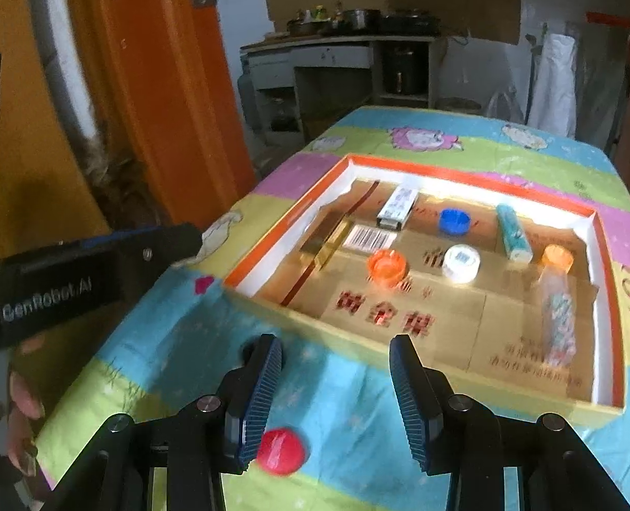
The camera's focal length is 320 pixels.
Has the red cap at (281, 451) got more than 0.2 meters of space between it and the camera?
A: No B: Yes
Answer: A
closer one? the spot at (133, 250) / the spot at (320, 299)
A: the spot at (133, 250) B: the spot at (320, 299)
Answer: A
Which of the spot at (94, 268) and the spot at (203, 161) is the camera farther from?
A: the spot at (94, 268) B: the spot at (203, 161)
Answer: B
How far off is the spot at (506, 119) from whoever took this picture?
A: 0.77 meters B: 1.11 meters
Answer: B
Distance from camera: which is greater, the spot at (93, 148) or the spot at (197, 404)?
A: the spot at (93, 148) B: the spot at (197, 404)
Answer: A
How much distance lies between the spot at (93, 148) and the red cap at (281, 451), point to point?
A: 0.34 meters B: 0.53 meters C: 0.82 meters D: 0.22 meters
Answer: A
